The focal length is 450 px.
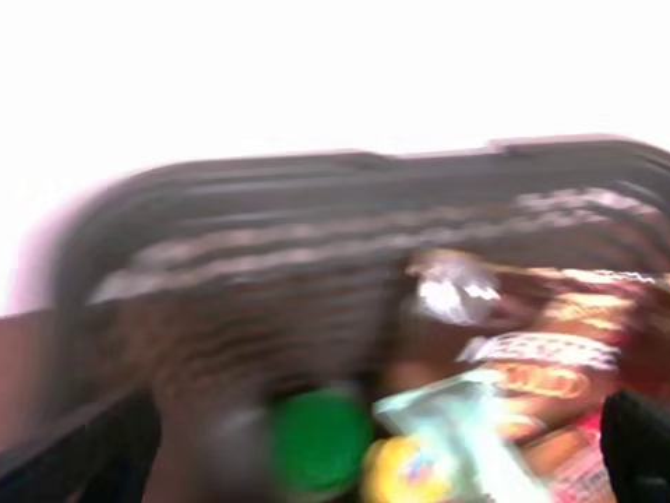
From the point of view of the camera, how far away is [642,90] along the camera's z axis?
21.20 inches

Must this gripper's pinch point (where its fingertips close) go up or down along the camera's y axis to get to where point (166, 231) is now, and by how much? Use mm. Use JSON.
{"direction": "up", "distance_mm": 45}

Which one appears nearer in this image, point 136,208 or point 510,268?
point 136,208

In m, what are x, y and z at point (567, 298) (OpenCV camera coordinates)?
(0.167, 0.034, 0.310)

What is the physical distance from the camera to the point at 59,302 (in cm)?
18.9

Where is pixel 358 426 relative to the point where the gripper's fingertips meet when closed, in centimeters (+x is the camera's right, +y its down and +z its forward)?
(0.9, 9.4, 23.5)

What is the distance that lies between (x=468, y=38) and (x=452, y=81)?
0.145ft

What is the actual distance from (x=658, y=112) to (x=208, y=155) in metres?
0.586

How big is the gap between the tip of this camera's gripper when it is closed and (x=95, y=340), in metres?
0.157

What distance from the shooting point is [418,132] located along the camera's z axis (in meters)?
0.487

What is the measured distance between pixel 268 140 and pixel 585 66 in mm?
364

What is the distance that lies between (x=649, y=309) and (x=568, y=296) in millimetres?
63

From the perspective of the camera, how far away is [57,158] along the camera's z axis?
0.383 metres

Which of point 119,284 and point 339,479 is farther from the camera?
point 339,479

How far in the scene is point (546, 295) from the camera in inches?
12.24

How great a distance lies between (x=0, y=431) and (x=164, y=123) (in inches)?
11.80

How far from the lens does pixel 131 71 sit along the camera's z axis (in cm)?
34.9

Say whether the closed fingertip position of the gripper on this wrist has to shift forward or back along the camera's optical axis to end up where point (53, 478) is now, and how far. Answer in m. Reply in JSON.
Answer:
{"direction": "back", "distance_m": 0.022}

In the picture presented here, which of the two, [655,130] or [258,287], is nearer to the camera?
[258,287]

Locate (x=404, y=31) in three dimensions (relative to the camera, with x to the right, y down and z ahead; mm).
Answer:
(62, -197, 400)

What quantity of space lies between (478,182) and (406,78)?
0.593 ft

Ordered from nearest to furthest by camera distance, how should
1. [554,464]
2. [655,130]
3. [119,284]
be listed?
[119,284]
[554,464]
[655,130]

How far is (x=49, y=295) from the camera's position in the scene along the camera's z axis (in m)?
0.190

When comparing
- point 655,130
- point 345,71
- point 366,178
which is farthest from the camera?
point 655,130

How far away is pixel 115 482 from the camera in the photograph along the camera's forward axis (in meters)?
0.088

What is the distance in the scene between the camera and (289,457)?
0.314 m

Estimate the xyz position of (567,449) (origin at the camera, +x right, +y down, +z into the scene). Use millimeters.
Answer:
(168, 143, 310)
